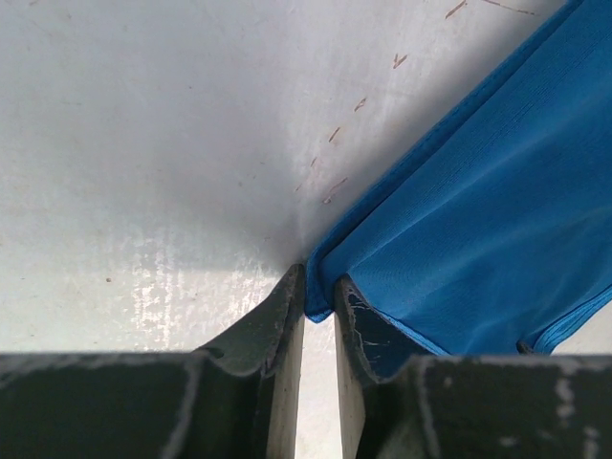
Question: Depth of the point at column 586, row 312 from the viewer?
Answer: 27.4 cm

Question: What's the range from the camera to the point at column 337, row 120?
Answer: 11.7 cm

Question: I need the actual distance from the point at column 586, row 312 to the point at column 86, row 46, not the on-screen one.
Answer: 31.9 cm

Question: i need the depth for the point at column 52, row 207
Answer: 10.5 cm

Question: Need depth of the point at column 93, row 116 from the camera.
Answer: 9.5 cm

